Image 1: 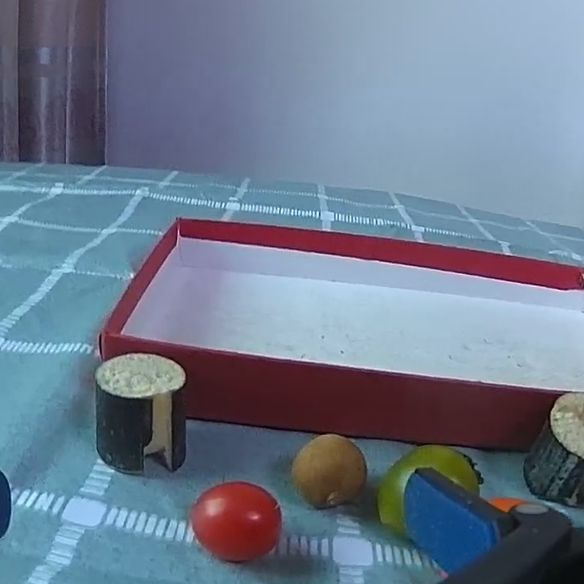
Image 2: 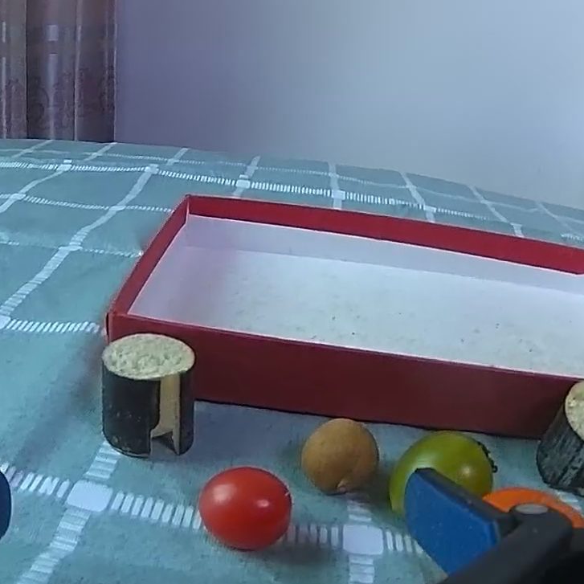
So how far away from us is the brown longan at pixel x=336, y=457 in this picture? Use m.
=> 0.194 meters
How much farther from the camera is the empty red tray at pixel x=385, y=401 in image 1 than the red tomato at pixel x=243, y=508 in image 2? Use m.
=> 0.061 meters
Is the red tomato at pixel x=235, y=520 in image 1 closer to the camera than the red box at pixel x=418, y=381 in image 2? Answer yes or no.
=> Yes
